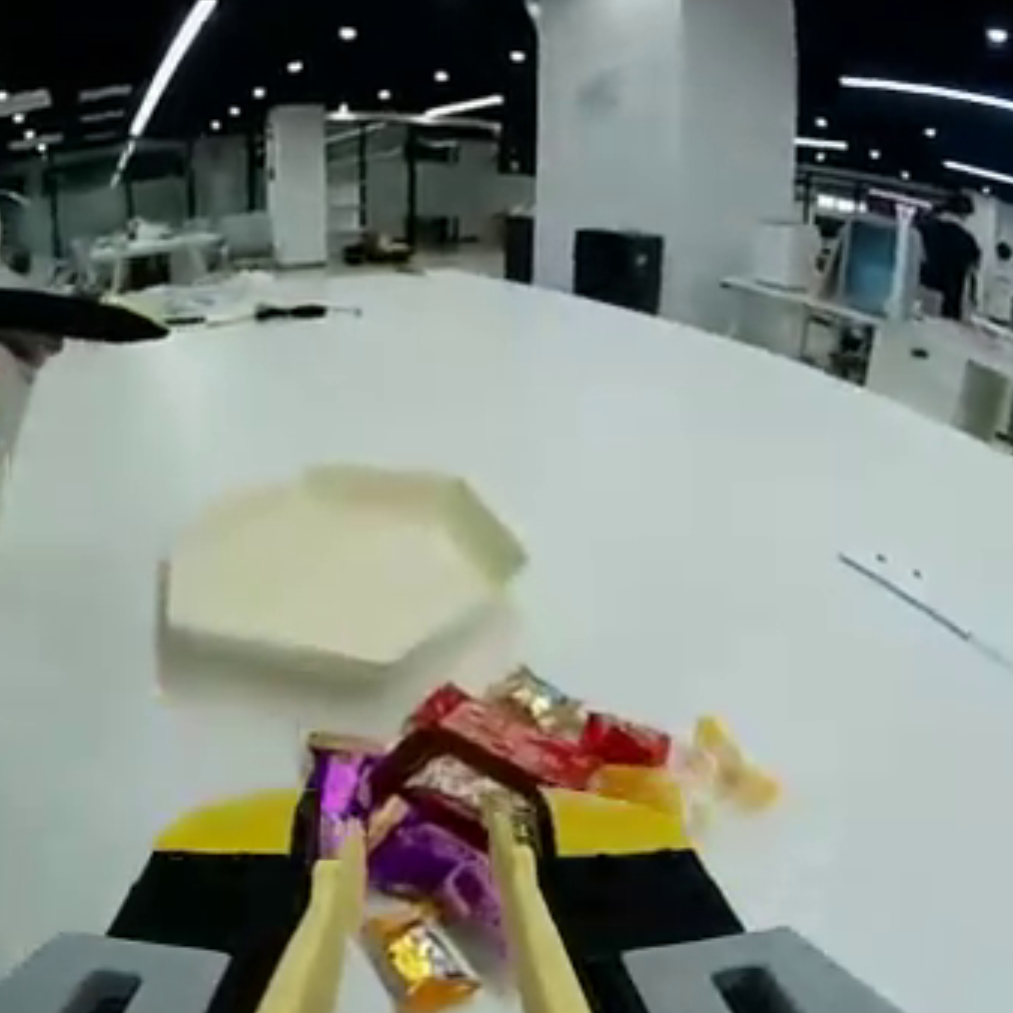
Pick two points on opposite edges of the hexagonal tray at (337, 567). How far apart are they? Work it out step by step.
Real span ≈ 20.7 cm
Edge pixels: (171, 554), (509, 580)
Span in the image = sqrt((509 - 171)^2 + (580 - 554)^2) = 339 px
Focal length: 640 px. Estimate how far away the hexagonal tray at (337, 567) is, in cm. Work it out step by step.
Depth = focal length * real span / span in the image = 640 * 20.7 / 339 = 39.1 cm
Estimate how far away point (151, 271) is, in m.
4.839
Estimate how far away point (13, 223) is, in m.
4.976
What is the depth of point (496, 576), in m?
0.370
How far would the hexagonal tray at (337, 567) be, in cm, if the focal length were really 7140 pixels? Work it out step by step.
Depth = focal length * real span / span in the image = 7140 * 20.7 / 339 = 436.0 cm
